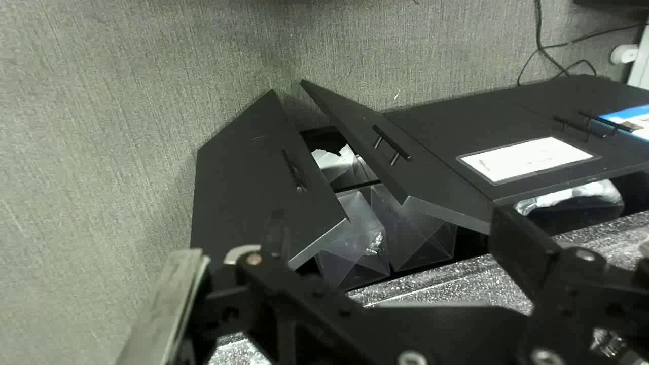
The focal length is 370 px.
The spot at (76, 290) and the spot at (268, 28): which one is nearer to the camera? the spot at (268, 28)
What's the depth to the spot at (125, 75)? ~109.2 cm
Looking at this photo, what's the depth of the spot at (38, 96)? ~105.4 cm
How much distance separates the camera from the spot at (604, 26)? ~143.3 cm
